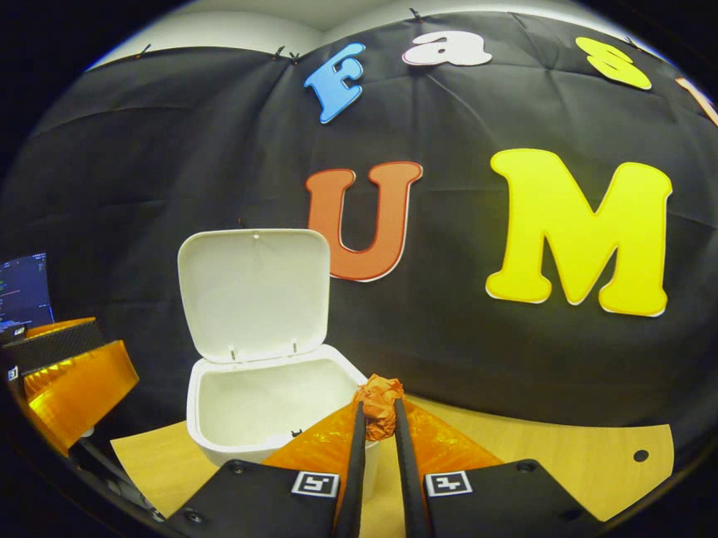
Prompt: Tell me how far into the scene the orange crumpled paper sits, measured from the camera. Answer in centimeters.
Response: 12

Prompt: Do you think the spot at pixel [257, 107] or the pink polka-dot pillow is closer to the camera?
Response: Can't see any pink polka-dot pillow

